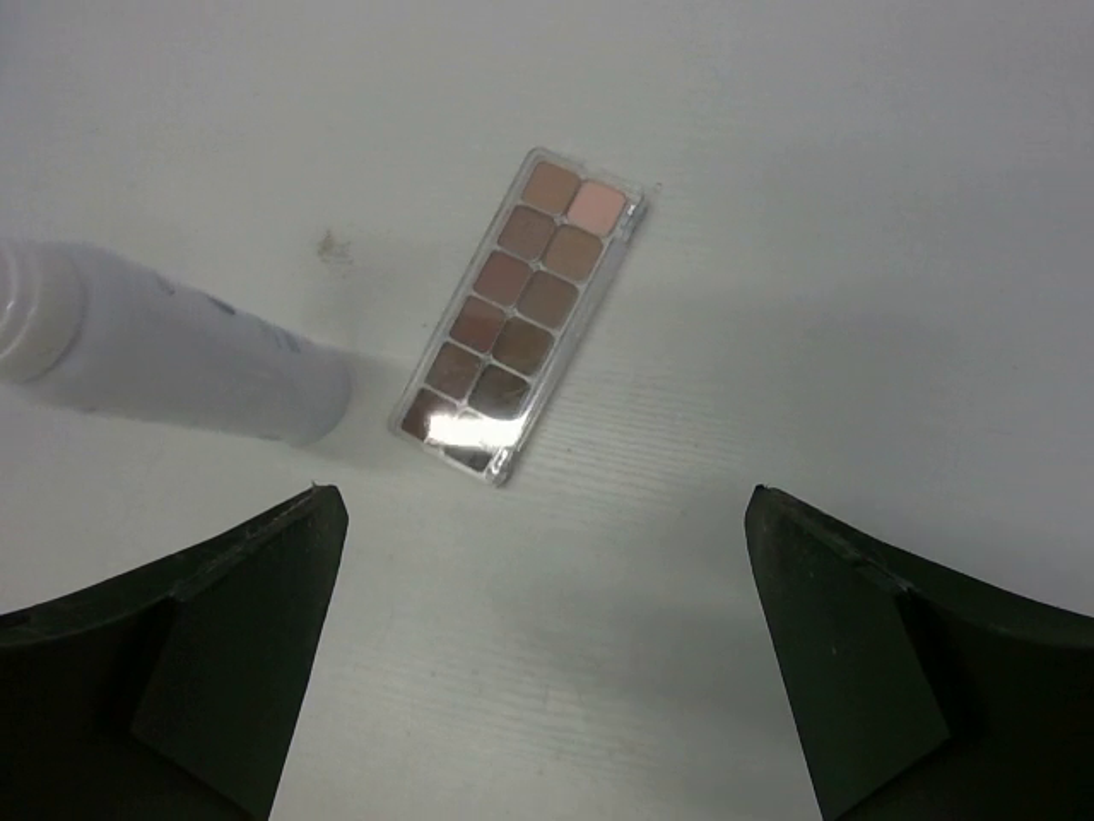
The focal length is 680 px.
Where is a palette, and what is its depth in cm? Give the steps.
Pixel: (552, 248)
Endpoints: (444, 457), (593, 172)
Span in pixels = √((593 - 444)² + (457 - 172)²) = 322 px
Real span ≈ 12.9 cm
Depth = focal length · real span / span in pixels = 680 · 12.9 / 322 = 27.2 cm
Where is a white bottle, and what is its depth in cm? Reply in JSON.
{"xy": [99, 337], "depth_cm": 16.1}
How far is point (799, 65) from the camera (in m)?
0.263
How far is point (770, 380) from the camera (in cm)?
25.0
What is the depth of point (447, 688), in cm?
25.7
